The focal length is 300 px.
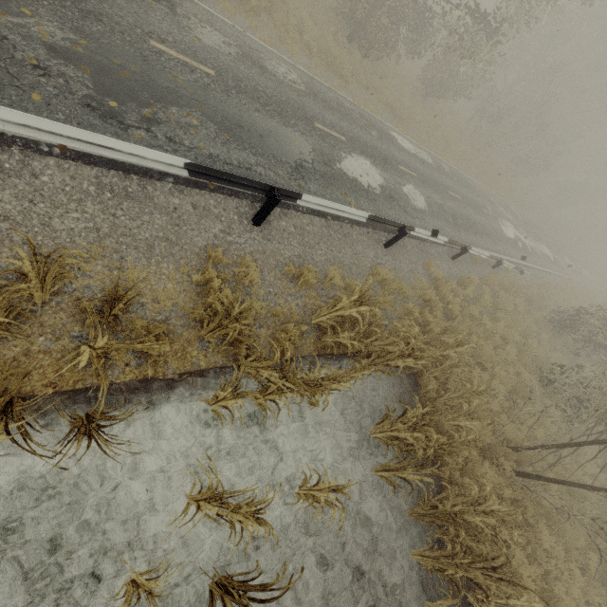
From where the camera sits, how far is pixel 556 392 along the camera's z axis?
12984mm

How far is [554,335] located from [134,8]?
22928mm

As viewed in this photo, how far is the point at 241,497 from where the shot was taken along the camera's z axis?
15.0 feet

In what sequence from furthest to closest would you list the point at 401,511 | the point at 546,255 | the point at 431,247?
the point at 546,255, the point at 431,247, the point at 401,511

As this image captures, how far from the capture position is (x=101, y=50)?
19.3 feet

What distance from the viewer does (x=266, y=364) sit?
4.61 meters

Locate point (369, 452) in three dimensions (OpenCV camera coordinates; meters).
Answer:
(1.37, 3.10, 6.30)

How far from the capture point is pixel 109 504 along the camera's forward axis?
3.72m

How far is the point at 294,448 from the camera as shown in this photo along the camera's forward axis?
5406mm

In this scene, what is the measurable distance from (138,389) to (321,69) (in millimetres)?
15422

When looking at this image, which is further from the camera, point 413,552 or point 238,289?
point 413,552

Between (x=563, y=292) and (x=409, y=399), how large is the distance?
24580mm

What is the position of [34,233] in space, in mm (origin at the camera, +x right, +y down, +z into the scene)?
(-3634, -942, 4102)

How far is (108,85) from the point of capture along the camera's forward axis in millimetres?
5641

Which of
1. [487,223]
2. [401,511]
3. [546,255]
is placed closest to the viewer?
[401,511]

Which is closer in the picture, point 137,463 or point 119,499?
point 119,499

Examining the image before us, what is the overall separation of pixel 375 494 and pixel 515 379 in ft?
28.3

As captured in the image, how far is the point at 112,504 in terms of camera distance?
3732mm

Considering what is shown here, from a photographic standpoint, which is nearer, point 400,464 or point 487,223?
point 400,464

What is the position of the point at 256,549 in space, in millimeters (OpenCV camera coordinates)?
(-680, 3564, 4395)

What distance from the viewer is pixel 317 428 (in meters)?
5.85

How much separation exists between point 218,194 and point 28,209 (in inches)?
124
